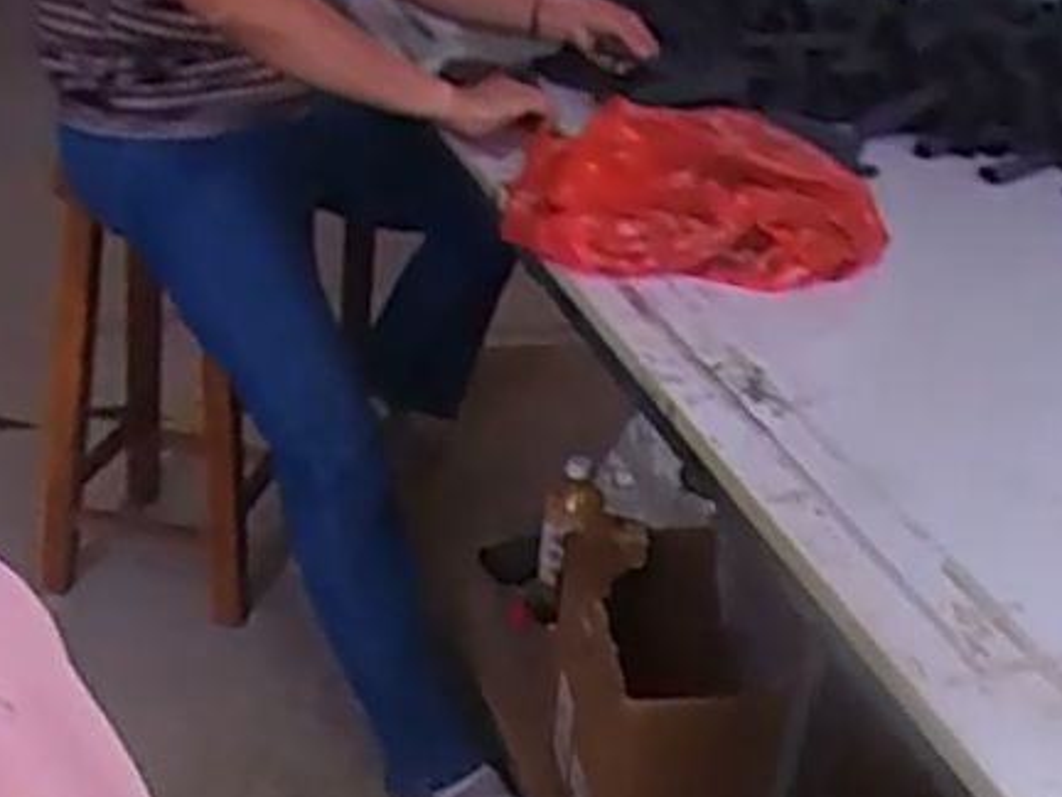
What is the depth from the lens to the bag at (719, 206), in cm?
138.3
